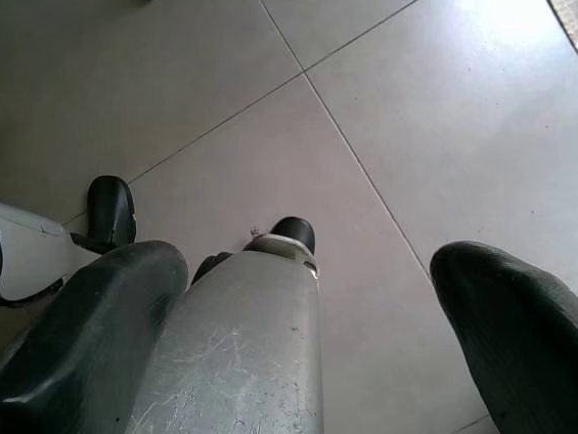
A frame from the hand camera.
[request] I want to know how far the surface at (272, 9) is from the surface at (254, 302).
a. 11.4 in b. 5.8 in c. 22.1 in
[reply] c
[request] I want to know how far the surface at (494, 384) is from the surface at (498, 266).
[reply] 0.9 in
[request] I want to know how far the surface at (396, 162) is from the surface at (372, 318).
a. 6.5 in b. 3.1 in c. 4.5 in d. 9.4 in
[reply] d
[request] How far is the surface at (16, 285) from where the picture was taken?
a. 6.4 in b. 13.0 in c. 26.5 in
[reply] b
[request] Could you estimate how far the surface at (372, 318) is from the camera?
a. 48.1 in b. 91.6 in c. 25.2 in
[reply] c
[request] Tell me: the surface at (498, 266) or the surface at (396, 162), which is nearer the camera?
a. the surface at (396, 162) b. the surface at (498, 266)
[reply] b
